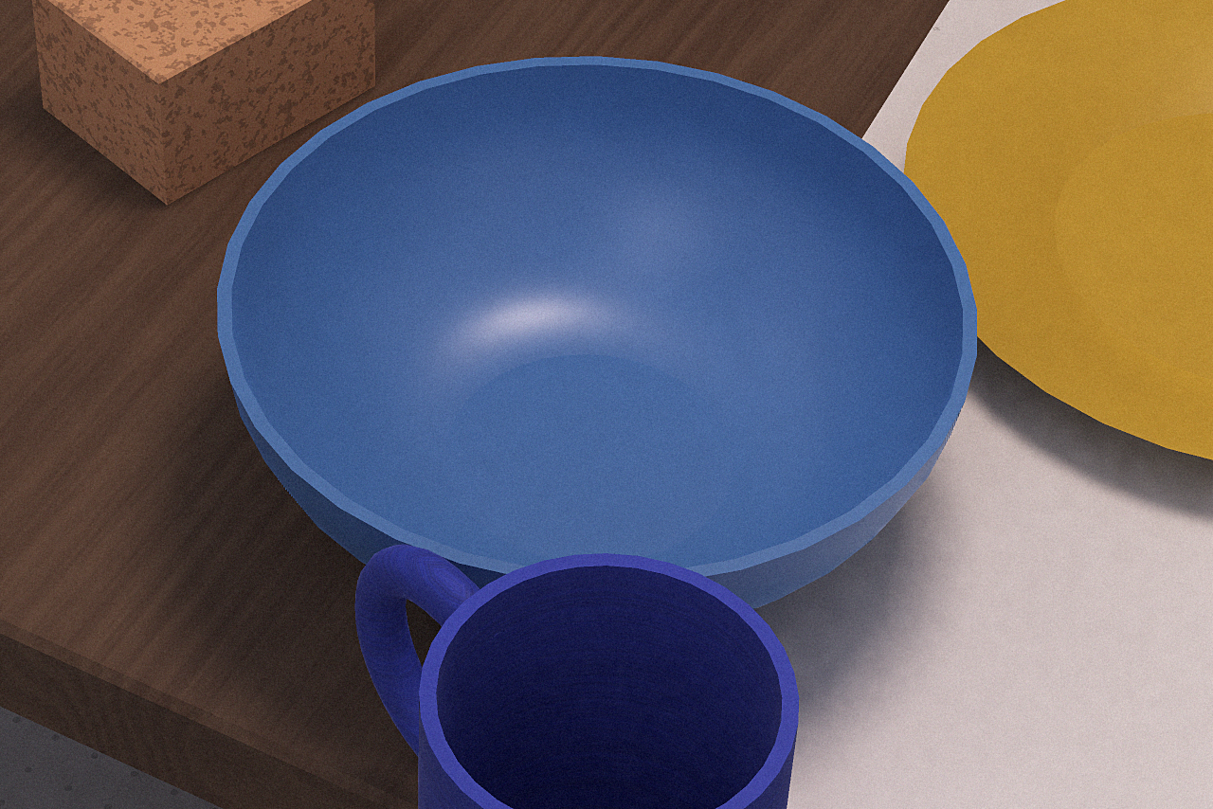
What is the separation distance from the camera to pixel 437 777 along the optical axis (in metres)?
0.57

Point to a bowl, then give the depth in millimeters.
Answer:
(597, 325), 744 millimeters

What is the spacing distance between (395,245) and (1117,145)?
18.5 centimetres

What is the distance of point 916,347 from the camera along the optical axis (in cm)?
70.7

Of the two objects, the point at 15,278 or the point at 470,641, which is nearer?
the point at 470,641

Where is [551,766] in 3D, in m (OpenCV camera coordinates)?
(-0.011, 0.070, 0.635)

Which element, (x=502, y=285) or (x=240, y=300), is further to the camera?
(x=502, y=285)

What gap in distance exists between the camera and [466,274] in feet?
2.44

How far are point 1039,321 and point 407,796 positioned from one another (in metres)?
0.19

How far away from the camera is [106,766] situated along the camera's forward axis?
1435mm

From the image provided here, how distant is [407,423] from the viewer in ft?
2.36

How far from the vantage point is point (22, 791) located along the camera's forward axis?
1.42 meters

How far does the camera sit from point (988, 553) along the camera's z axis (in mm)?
707

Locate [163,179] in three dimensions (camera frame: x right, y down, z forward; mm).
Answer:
(-104, -53, 768)

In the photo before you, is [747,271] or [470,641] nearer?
[470,641]

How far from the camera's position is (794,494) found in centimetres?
70.7

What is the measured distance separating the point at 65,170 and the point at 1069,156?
0.24 m

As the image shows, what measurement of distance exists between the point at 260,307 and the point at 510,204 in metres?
0.07
